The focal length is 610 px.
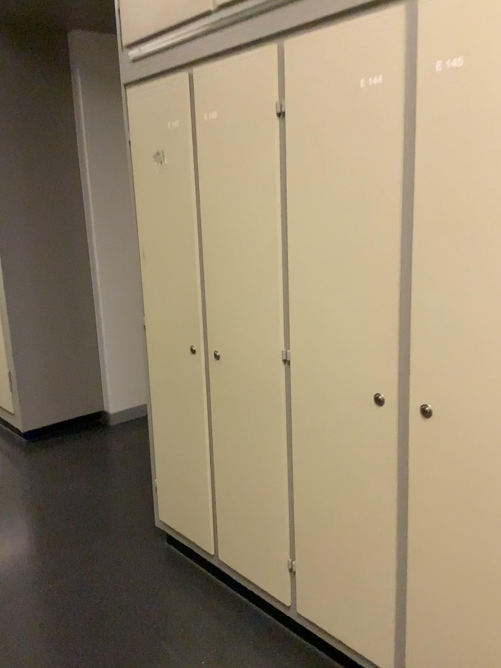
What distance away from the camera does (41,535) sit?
8.78 ft

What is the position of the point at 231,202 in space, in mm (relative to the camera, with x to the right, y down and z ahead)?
(-59, -400, 1858)

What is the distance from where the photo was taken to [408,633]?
63.6 inches

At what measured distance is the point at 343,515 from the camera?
1723 millimetres

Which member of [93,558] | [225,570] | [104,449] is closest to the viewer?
[225,570]

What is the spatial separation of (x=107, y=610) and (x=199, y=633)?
1.19ft

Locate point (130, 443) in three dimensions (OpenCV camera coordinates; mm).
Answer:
(-720, 658, 3665)

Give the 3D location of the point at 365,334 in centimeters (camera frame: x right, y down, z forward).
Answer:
(29, 0, 156)

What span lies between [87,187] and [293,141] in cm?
251

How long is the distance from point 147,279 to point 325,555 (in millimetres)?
1104

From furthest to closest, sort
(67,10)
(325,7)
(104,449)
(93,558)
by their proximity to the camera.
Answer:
(104,449) > (67,10) > (93,558) > (325,7)

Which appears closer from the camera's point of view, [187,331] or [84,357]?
[187,331]

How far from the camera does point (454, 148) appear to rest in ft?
4.17

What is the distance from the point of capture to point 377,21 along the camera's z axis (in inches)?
53.9

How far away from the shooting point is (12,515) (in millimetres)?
2858

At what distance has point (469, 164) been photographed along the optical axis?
125 cm

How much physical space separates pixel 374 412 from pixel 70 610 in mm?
1386

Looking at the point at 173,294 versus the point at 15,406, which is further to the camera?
the point at 15,406

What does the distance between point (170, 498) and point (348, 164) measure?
5.08ft

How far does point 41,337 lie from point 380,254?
2792mm

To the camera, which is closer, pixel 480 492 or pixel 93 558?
pixel 480 492

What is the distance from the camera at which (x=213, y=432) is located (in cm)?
216

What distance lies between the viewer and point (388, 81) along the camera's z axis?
1.37 meters
